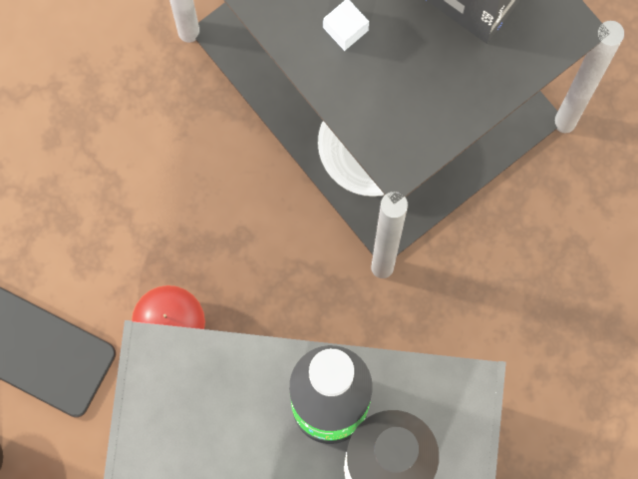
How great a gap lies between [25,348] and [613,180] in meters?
0.588

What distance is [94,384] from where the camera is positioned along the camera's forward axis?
171.5cm

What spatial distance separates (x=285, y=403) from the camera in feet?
4.730

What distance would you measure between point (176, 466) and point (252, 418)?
2.78 inches

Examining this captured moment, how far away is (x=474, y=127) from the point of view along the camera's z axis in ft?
4.839

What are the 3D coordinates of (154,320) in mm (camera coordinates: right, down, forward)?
(-152, 75, 1672)

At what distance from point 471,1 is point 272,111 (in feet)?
1.267

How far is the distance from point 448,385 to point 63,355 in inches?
17.41

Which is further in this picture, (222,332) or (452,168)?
(452,168)

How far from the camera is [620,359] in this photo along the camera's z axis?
1.727 m

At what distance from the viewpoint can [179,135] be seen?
1.770 metres

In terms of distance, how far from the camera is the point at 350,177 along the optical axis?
1.746m

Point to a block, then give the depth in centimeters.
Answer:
(346,24), 146.5 centimeters

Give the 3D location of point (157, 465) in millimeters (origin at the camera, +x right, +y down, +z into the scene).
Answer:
(-128, 178, 1432)

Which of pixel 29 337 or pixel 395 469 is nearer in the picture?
pixel 395 469

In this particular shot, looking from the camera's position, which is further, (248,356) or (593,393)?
(593,393)

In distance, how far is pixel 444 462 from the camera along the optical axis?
4.700 ft

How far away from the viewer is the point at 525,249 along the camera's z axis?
174.8 centimetres
